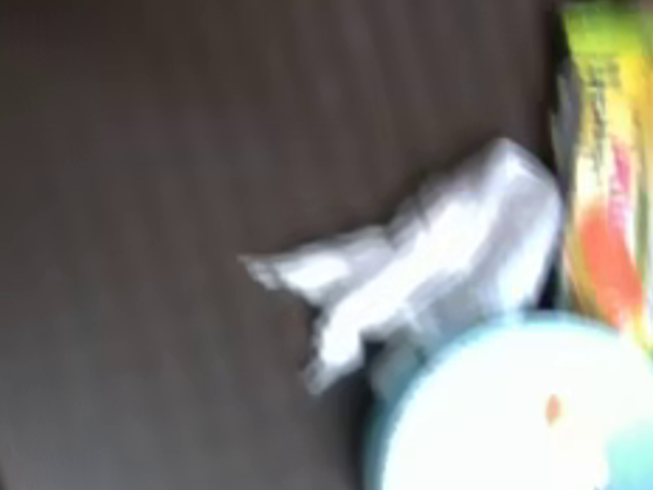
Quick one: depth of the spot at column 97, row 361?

From where the picture was taken, the spot at column 97, row 361 is about 33.4 cm away.

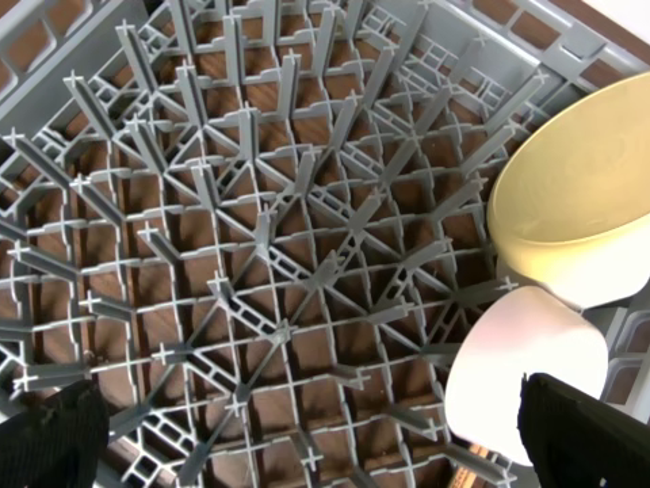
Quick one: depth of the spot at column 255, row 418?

From where the picture was taken, the spot at column 255, row 418 is about 34.0 cm away.

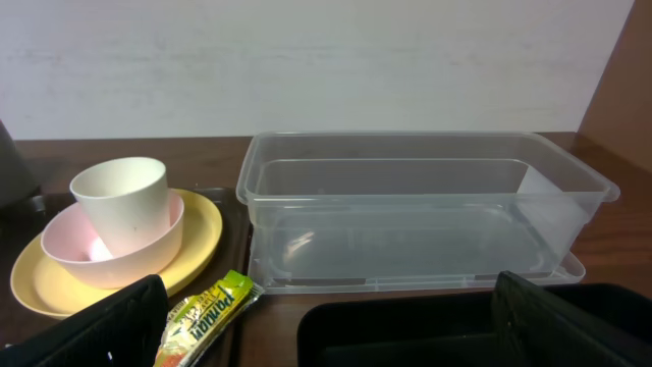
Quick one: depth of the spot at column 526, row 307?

From where the picture was taken, the spot at column 526, row 307 is about 7.9 cm away.

